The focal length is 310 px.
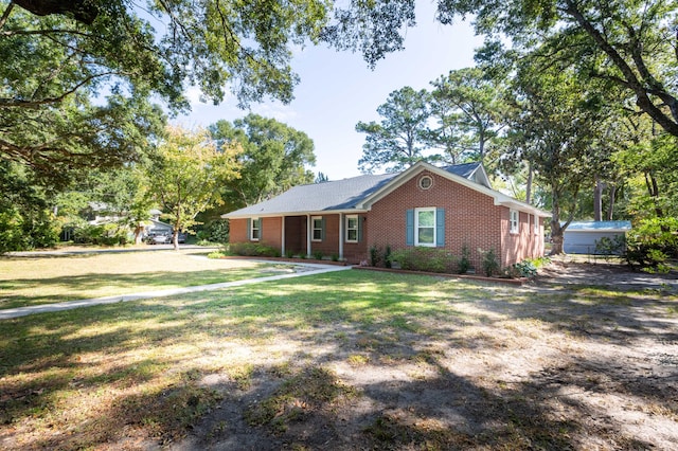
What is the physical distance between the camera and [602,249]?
21.2m

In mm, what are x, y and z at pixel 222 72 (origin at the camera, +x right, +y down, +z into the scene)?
(-3473, -4583, 9242)

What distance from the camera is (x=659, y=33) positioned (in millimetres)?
11242

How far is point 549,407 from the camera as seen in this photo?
9.59 ft

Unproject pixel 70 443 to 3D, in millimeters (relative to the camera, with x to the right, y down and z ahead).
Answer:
(-2064, 1673, 2373)

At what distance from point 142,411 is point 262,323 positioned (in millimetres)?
2769

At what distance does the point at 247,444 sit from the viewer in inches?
93.8

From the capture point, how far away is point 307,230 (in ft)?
61.6

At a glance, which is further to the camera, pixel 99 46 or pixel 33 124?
pixel 33 124

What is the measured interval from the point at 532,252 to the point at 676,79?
30.3 ft

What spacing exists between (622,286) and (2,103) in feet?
59.2

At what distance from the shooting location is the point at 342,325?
546cm

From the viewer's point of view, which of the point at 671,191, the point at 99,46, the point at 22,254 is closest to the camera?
the point at 99,46

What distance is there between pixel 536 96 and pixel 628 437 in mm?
20560

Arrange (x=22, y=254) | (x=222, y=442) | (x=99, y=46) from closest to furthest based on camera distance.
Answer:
(x=222, y=442), (x=99, y=46), (x=22, y=254)

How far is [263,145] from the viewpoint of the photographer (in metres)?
38.4

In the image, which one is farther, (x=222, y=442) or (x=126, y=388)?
(x=126, y=388)

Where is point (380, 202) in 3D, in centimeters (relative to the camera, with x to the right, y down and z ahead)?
(199, -108, 1466)

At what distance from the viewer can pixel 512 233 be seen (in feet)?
42.4

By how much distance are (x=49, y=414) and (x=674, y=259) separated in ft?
94.1

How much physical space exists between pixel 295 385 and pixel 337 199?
15.2 meters

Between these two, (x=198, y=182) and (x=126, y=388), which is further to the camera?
(x=198, y=182)

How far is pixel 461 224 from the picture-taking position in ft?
40.2
